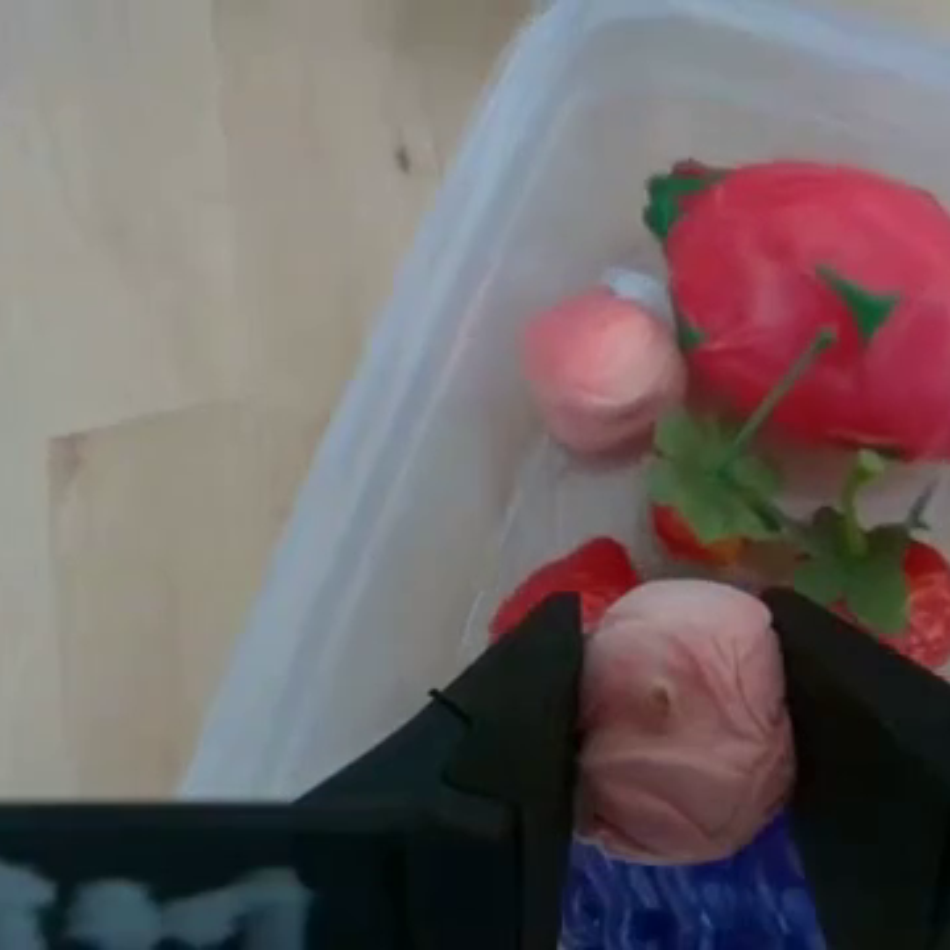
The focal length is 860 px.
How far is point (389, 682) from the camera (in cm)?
17.1
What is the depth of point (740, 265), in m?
0.141
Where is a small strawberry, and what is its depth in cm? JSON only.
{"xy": [602, 558], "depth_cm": 15.5}
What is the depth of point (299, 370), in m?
0.183
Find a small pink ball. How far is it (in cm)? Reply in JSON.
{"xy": [602, 360], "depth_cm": 15.0}
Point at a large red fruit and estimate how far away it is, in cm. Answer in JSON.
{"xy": [808, 246], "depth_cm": 13.6}
